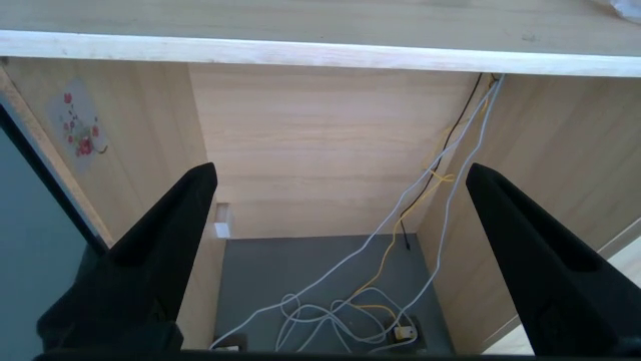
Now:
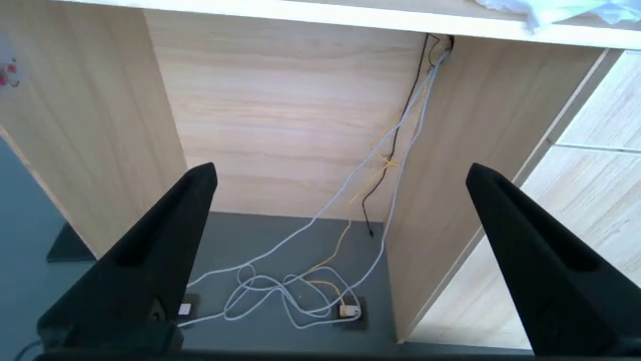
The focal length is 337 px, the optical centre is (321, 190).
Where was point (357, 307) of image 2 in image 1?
[411, 327]
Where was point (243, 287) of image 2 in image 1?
[291, 320]
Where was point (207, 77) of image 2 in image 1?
[250, 102]
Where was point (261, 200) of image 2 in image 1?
[293, 223]
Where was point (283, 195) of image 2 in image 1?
[317, 216]
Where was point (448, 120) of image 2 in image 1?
[522, 136]
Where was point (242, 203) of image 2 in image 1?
[272, 228]
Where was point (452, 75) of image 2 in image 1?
[524, 89]
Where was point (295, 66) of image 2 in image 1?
[349, 85]
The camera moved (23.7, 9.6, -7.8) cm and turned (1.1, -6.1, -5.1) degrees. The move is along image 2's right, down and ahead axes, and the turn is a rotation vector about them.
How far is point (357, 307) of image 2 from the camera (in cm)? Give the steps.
Same point in image 1: (411, 327)
Lens distortion: small
Corrected for the turn = (411, 327) rotated by (-1.1, 6.1, 5.1) degrees = (438, 349)
Disparity in x = 438 - 357 = 81 px
Pixels from centre = 438 - 321 = 117 px
Depth = (focal length * move right - pixels from centre * move ahead) / disparity = (337 * 23.7 - 117 * (-7.8)) / 81 = (7986.9 - (-912.6)) / 81 = 8899.5 / 81 = 109.9 cm
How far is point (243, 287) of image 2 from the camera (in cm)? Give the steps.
Same point in image 1: (291, 320)
Lens distortion: small
Corrected for the turn = (291, 320) rotated by (-1.1, 6.1, 5.1) degrees = (315, 325)
Disparity in x = 315 - 243 = 72 px
Pixels from centre = 315 - 321 = -6 px
Depth = (focal length * move right - pixels from centre * move ahead) / disparity = (337 * 23.7 - (-6) * (-7.8)) / 72 = (7986.9 - 46.8) / 72 = 7940.1 / 72 = 110.3 cm
